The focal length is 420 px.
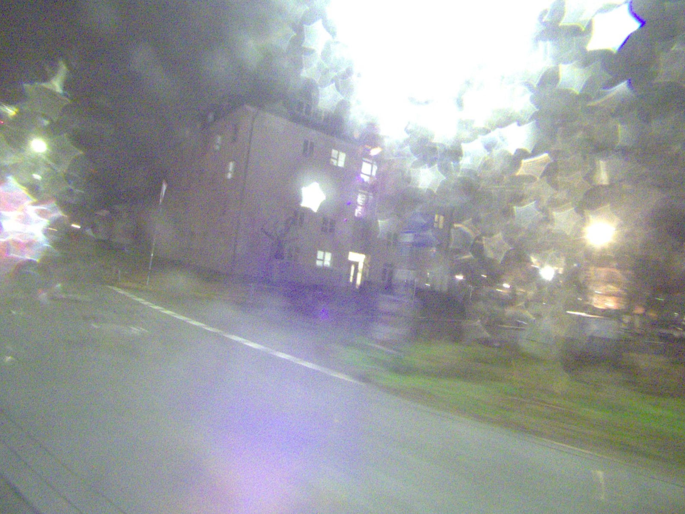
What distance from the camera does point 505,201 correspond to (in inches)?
386

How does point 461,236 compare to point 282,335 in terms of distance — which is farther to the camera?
point 282,335

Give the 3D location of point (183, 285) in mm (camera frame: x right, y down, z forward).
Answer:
(-6337, 1088, 16560)

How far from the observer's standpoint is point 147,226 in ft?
209

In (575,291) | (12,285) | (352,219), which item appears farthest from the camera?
(352,219)

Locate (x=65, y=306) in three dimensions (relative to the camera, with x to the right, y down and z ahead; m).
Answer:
(-5.75, 0.98, 8.54)

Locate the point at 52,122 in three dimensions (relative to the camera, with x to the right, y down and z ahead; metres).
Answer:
(-23.80, -10.58, 34.07)

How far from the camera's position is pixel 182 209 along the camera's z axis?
137ft

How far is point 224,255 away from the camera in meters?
30.5

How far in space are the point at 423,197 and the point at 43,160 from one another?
37988 millimetres

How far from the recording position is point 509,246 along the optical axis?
75474 millimetres

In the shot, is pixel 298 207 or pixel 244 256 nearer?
pixel 244 256

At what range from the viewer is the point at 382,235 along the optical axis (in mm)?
38048

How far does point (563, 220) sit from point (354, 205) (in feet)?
92.7

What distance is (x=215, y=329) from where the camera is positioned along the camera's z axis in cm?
859

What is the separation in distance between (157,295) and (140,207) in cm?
5672

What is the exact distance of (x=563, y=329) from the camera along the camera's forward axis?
26.5 feet

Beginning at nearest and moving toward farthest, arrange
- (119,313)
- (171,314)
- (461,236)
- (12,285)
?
(461,236) → (119,313) → (171,314) → (12,285)

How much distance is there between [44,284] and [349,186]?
86.6 feet

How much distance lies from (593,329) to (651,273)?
6708 centimetres

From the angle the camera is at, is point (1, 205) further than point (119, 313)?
Yes

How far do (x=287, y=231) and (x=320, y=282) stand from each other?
22.3 feet

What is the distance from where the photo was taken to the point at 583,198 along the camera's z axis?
26.9ft
